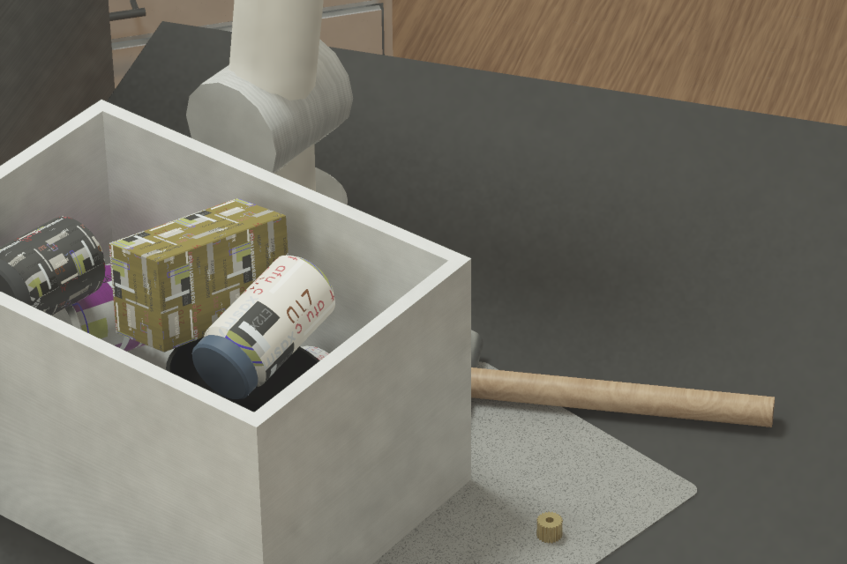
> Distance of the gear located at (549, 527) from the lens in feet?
8.7 ft
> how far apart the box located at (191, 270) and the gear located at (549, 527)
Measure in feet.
1.1 ft
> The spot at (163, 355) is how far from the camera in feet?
9.4 ft
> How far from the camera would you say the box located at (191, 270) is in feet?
8.5 ft
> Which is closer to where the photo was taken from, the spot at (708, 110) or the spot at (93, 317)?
the spot at (93, 317)
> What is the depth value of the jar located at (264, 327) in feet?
8.4 ft
